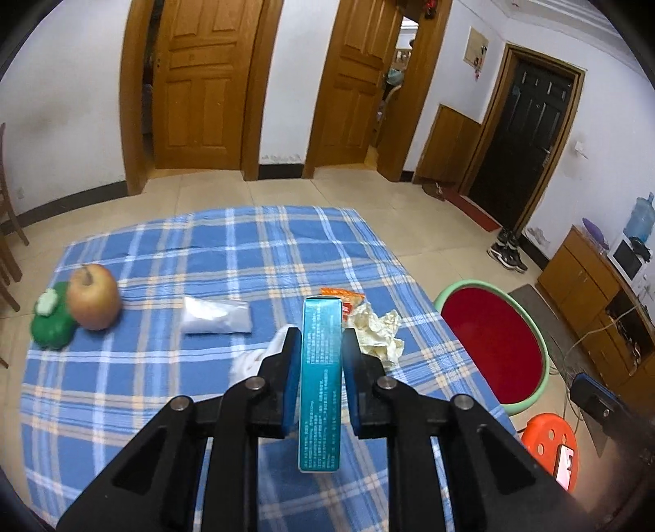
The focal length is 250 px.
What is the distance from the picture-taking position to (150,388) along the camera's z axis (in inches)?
6.64

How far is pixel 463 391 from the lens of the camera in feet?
0.74

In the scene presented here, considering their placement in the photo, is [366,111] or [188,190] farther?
[366,111]

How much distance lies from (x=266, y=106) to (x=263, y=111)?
0.133 ft

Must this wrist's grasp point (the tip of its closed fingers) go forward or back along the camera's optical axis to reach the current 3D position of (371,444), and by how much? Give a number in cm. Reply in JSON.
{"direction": "forward", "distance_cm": 4.7}

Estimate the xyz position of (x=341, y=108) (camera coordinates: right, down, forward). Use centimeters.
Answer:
(14.6, -138.7, 183.2)

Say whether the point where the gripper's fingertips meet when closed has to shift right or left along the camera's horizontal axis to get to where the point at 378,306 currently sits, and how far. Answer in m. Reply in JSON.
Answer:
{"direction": "right", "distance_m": 0.066}

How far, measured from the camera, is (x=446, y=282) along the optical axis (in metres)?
1.26

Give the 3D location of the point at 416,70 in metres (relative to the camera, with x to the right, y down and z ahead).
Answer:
(0.784, -1.718, 1.539)

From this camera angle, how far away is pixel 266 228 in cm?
36.2

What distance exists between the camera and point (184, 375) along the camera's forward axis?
0.19 meters

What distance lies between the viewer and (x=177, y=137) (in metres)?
1.51

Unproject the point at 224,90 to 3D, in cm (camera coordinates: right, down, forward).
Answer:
(-71.0, -127.5, 133.7)

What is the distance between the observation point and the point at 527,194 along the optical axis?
5.994 ft

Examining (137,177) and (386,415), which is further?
(137,177)

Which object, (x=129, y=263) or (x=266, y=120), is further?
(x=266, y=120)

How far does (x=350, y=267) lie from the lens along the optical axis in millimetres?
339

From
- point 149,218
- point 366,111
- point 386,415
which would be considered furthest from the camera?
point 366,111

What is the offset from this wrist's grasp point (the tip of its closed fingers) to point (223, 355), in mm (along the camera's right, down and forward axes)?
(-95, 45, 84)

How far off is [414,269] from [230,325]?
3.992 ft

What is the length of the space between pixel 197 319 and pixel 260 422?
18.1 centimetres

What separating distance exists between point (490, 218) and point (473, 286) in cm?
244.9

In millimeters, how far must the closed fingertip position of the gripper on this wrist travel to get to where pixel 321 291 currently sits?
161

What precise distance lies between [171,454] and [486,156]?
10.372ft

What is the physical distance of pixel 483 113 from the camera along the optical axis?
191.1cm

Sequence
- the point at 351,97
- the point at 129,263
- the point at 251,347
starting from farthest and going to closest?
the point at 351,97 → the point at 129,263 → the point at 251,347

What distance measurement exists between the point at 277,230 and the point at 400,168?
2.18 meters
